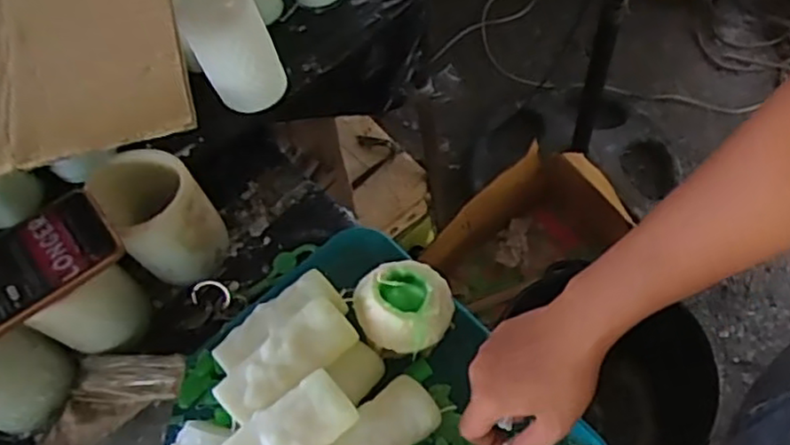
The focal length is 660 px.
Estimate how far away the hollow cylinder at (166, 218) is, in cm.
60.9
